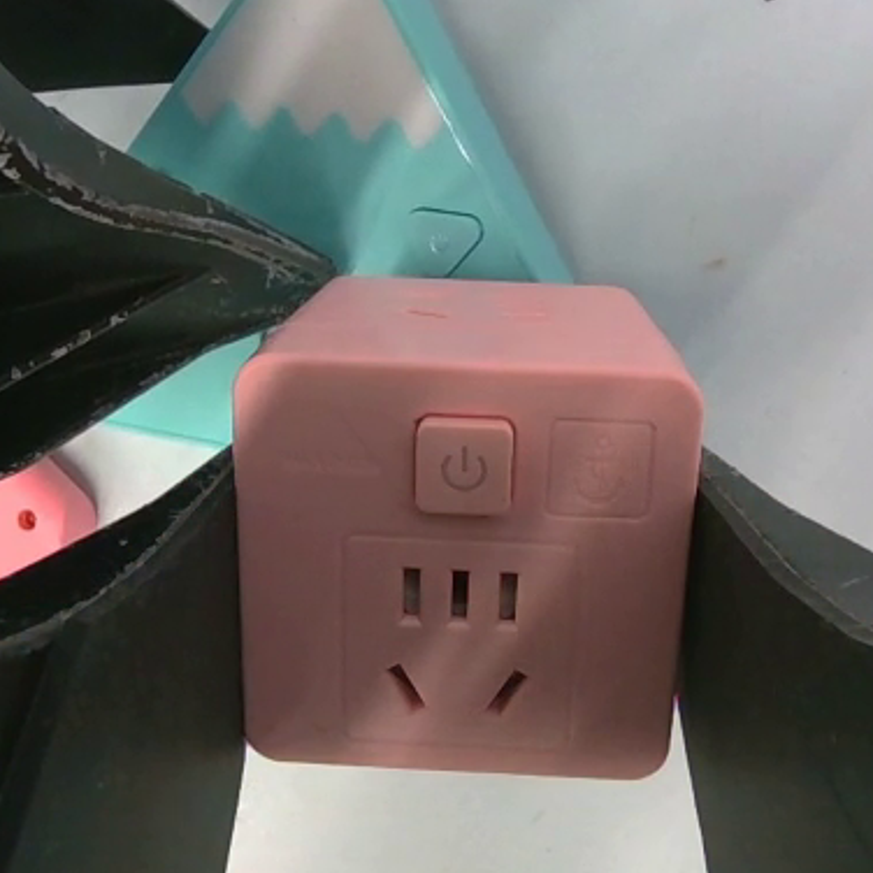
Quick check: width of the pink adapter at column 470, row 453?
About 5.6 cm.

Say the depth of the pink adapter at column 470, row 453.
About 10.9 cm.

